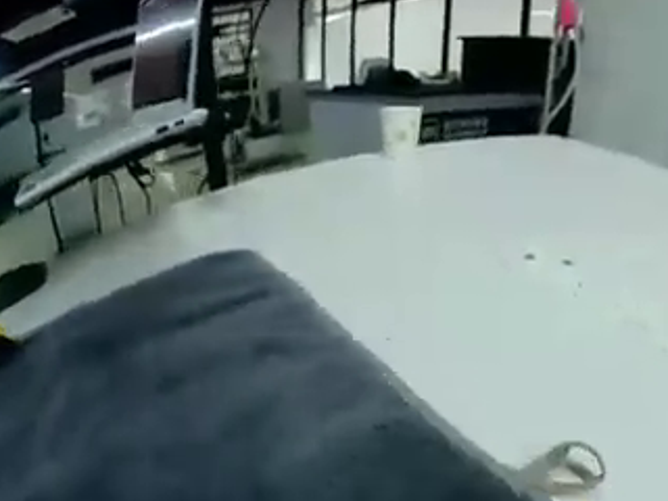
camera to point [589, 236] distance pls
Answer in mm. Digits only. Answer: 385
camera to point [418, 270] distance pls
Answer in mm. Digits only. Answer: 349
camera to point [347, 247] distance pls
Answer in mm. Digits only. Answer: 406
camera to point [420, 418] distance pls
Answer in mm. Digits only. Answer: 198
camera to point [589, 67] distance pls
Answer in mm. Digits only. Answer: 2208
